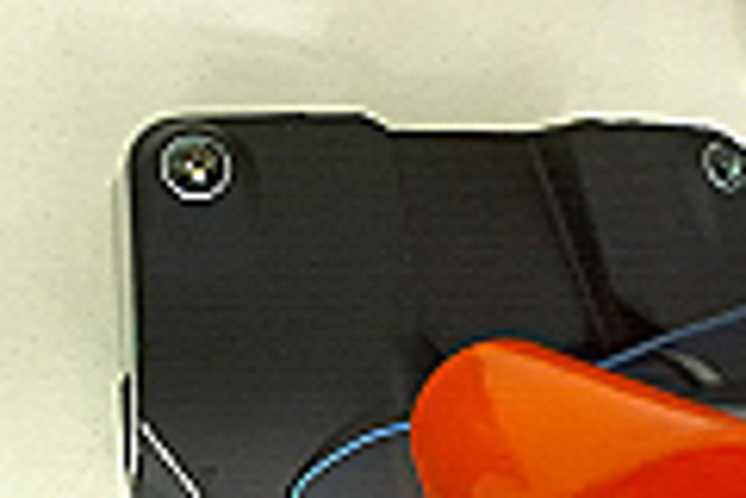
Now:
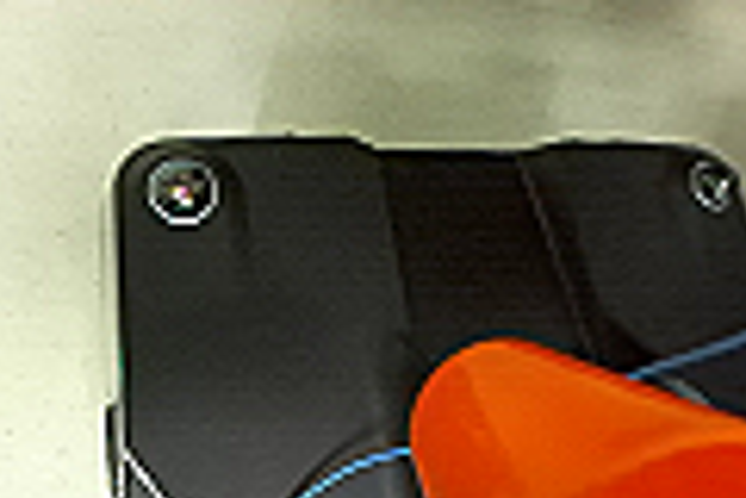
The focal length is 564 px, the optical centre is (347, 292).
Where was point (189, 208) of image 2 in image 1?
[202, 184]
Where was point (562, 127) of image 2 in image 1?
[573, 108]
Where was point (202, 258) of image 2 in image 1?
[214, 234]
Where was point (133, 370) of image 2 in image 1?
[146, 342]
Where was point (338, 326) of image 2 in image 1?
[350, 303]
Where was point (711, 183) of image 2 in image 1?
[724, 164]
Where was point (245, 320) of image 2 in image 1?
[257, 296]
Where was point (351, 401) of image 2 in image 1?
[362, 377]
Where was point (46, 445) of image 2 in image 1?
[59, 420]
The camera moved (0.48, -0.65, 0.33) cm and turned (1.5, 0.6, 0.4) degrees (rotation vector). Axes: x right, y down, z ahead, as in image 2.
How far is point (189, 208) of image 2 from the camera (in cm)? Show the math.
Same point in image 1: (202, 184)
Lens distortion: small
Corrected for the turn = (202, 184) rotated by (-1.5, -0.6, -0.4) degrees = (196, 200)
Disparity in y = 200 - 208 = -8 px, too small to triangulate
Estimated depth ≈ 44.5 cm
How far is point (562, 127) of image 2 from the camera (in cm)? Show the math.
Same point in image 1: (573, 108)
Lens distortion: small
Corrected for the turn = (573, 108) rotated by (-1.5, -0.6, -0.4) degrees = (563, 123)
Disparity in y = 123 - 127 = -4 px, too small to triangulate
Estimated depth ≈ 93.2 cm
